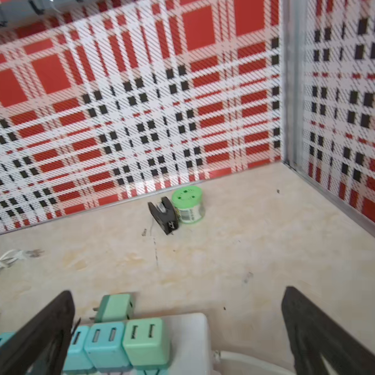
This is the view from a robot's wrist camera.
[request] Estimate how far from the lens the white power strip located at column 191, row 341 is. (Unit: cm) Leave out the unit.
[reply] 23.8
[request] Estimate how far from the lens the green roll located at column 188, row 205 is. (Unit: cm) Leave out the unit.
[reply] 43.2
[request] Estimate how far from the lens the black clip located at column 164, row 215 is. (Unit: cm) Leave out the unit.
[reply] 45.0
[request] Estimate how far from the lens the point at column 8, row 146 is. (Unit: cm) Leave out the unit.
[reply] 54.3
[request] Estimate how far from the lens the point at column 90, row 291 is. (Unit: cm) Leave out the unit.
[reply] 36.2
